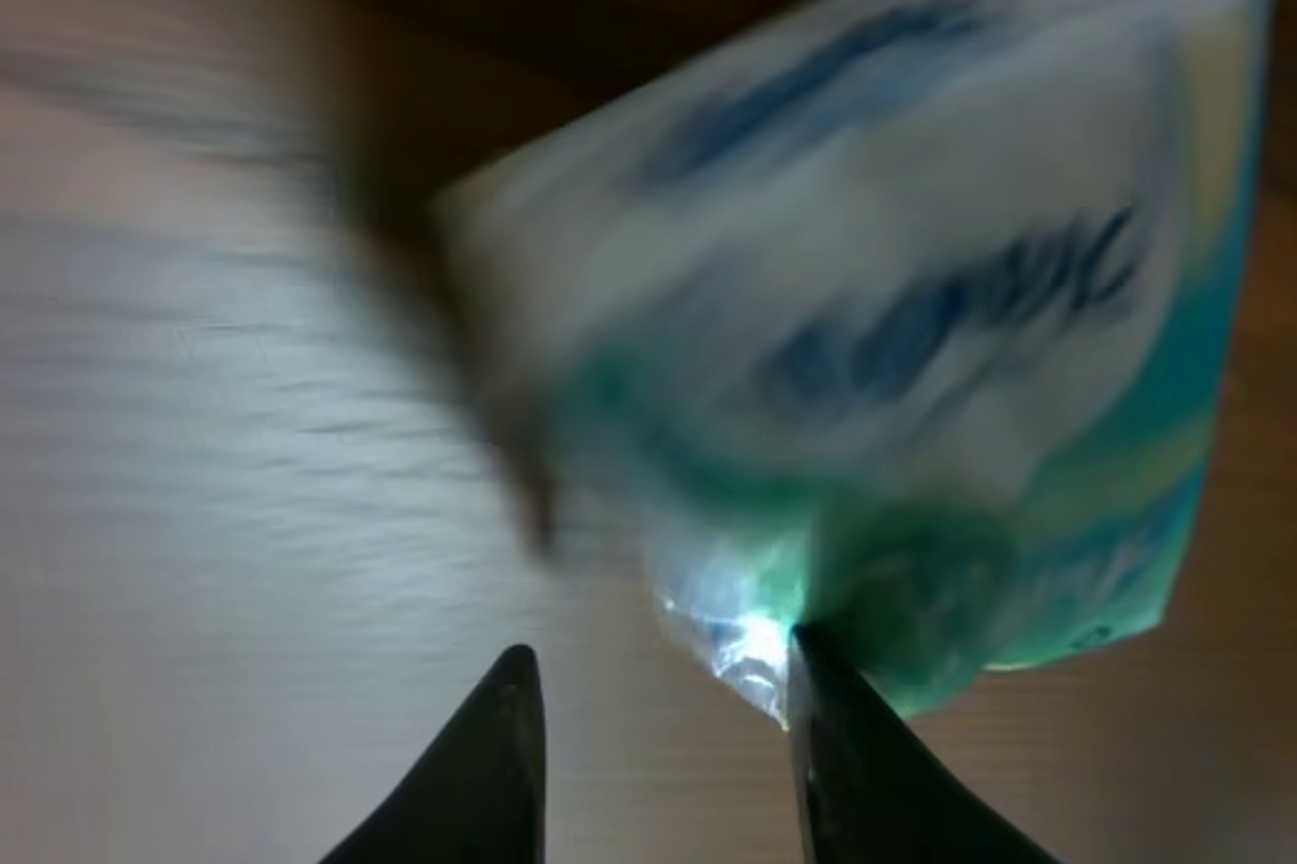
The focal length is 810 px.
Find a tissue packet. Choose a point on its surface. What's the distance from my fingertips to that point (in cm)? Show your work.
Where the fingertips would meet: pixel (643, 709), depth: about 9.5 cm
Tissue packet: pixel (855, 270), depth: about 8.2 cm
Forward = object depth - fingertip depth = 8.2 - 9.5 = -1.3 cm
Right of the fingertips: about 2.2 cm
Down from the fingertips: about -4.9 cm
Straight-line distance = sqrt(forward^2 + right^2 + down^2) = sqrt((-1.3)^2 + 2.2^2 + (-4.9)^2) = 5.5 cm
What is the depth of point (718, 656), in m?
0.110
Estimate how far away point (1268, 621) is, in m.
0.143
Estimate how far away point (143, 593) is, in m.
0.102
